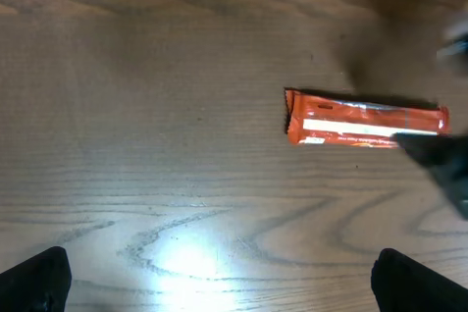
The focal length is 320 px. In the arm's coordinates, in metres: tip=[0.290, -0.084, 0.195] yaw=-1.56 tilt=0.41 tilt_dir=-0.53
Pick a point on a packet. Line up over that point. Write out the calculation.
Packet: at (333, 122)
Going straight down, the gripper lands at: (170, 166)
Offset right in the image ≈ 0.157 m
Offset up in the image ≈ 0.042 m
Image right, in the arm's axes = (cos(yaw), sin(yaw)) = (cos(-1.56), sin(-1.56)) = (0.011, -1.000)
Image up, in the arm's axes = (-sin(yaw), cos(yaw)) = (1.000, 0.011)
Move = offset right × image right + offset up × image up = 0.157 × (0.011, -1.000) + 0.042 × (1.000, 0.011) = (0.044, -0.157) m
Goal = tip + move = (0.290, -0.084) + (0.044, -0.157) = (0.334, -0.241) m
Length of the move = √(0.044² + (-0.157)²) = 0.163 m
Lined up before moving (within 0.02 m)? 0.163 ≥ 0.02, so no
